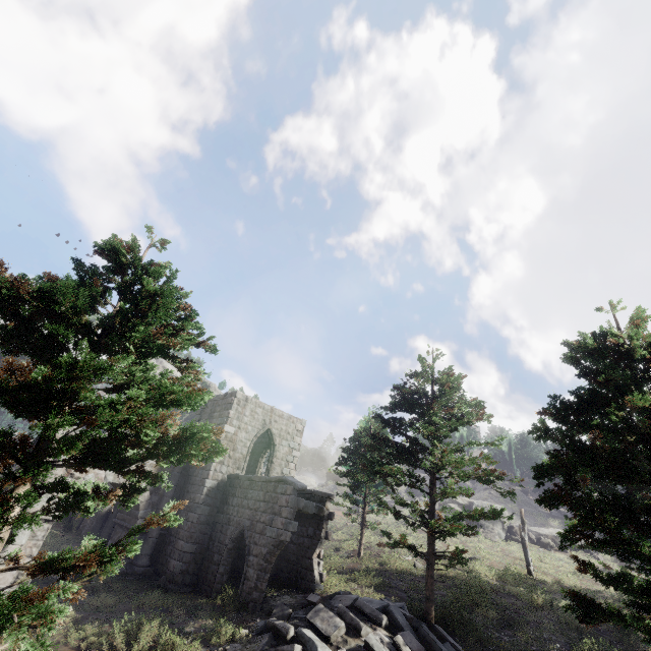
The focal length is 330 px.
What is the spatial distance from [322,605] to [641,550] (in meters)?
9.51

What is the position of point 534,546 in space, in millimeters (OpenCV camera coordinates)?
(23099, 24448, 35969)

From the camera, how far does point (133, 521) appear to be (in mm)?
17016

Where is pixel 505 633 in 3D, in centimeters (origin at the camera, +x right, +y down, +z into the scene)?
(713, 1222, 1293)

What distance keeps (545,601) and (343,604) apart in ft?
41.0

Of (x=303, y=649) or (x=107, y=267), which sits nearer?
(x=107, y=267)

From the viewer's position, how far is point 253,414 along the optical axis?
67.1ft

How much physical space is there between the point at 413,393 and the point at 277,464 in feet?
34.2

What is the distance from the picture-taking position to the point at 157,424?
5121mm

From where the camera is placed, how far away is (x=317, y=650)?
366 inches

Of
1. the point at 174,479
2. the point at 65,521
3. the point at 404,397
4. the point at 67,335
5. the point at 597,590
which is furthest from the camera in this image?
the point at 65,521

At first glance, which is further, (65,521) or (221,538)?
(65,521)

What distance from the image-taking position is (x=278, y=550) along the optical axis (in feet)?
44.2

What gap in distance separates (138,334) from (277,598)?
13797 mm

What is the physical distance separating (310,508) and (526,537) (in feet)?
65.5

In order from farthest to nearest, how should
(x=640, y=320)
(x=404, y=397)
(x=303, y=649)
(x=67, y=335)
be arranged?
(x=404, y=397) > (x=303, y=649) > (x=640, y=320) > (x=67, y=335)

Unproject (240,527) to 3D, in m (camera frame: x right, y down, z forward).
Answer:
(-4.02, 9.55, 15.40)

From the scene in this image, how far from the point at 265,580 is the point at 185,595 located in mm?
4235

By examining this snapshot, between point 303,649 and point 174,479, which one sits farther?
point 174,479

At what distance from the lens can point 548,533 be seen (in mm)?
40812

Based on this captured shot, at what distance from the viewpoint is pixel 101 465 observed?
652 cm

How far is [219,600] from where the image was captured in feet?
47.0

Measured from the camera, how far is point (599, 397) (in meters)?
7.39
